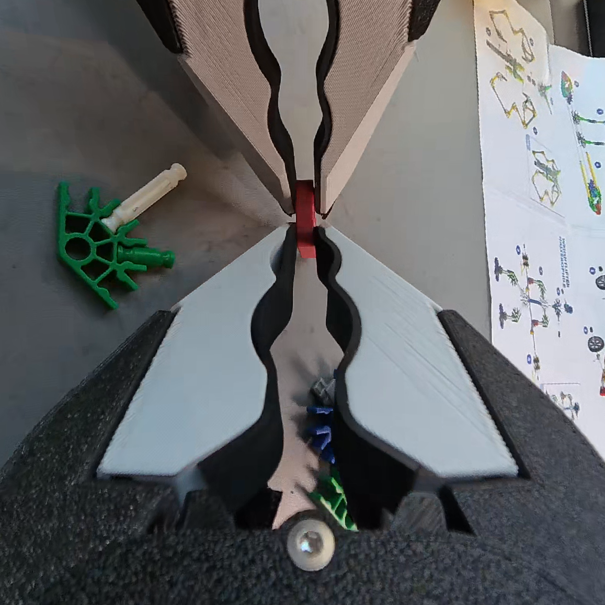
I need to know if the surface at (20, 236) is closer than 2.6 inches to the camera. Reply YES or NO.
NO

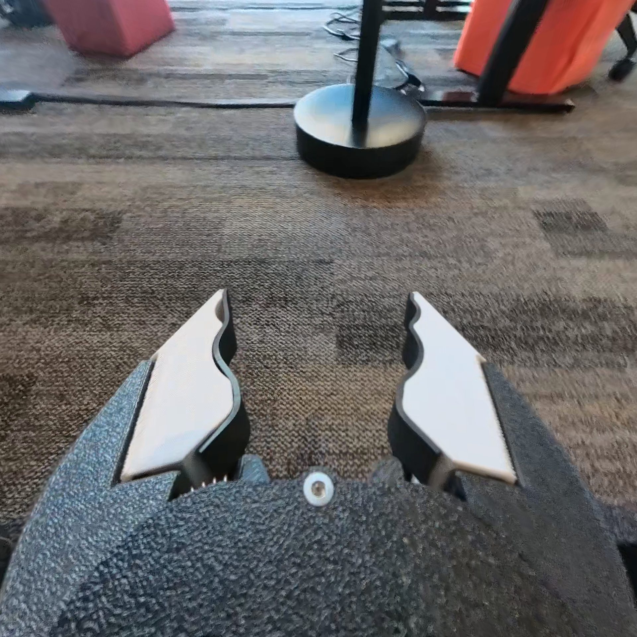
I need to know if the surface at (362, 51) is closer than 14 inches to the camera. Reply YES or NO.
NO

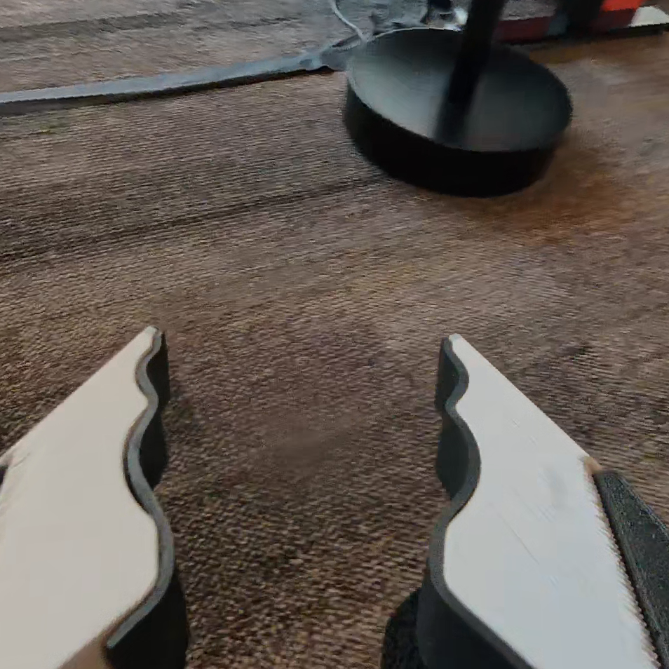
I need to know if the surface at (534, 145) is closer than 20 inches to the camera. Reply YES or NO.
NO

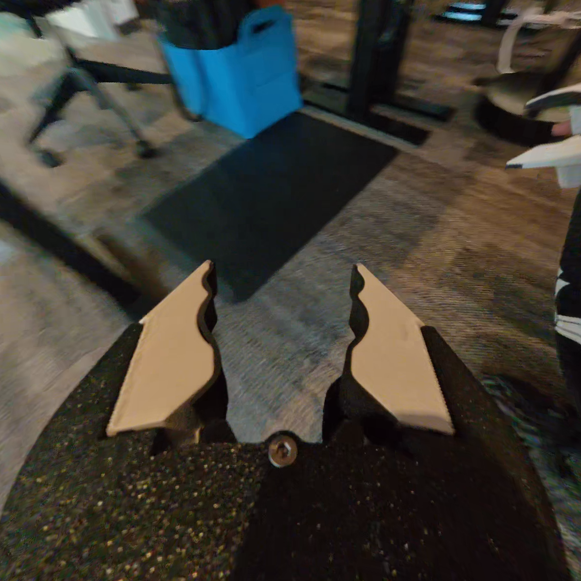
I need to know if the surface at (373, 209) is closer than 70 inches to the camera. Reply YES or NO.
YES

